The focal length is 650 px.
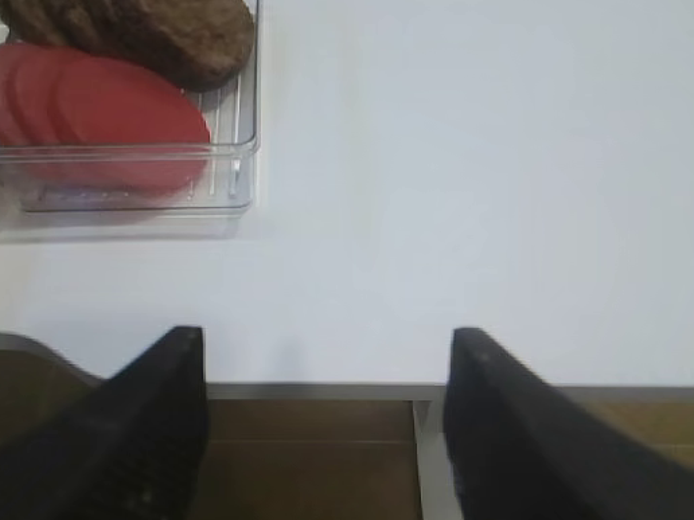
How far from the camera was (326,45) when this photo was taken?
1.412ft

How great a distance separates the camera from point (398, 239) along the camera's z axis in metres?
0.338

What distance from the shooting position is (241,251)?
0.329 m

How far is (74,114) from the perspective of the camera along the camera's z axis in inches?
12.29

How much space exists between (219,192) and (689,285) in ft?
0.792

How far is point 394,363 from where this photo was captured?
297mm

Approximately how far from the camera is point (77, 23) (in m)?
0.349

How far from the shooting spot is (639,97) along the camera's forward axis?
41.2 centimetres

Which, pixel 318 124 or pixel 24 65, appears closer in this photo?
pixel 24 65

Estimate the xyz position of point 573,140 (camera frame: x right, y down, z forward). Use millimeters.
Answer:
(132, -70, 387)

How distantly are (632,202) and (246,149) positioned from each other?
21.0 cm

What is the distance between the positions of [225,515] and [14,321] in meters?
0.716

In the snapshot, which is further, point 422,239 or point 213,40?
point 213,40

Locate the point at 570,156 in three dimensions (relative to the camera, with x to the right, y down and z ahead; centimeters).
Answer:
(12.8, -5.9, 37.9)

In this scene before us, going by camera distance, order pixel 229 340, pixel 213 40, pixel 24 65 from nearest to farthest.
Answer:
pixel 229 340 → pixel 24 65 → pixel 213 40

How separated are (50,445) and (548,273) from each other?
287mm

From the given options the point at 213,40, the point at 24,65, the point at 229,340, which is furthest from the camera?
the point at 213,40

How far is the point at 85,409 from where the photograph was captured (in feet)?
0.282

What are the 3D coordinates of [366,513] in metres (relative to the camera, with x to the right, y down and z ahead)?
(0.027, 0.359, 0.946)

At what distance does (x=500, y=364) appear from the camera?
0.102 metres

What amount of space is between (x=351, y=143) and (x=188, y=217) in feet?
0.340

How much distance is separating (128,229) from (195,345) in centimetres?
24.1

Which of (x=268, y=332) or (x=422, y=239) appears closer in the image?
(x=268, y=332)
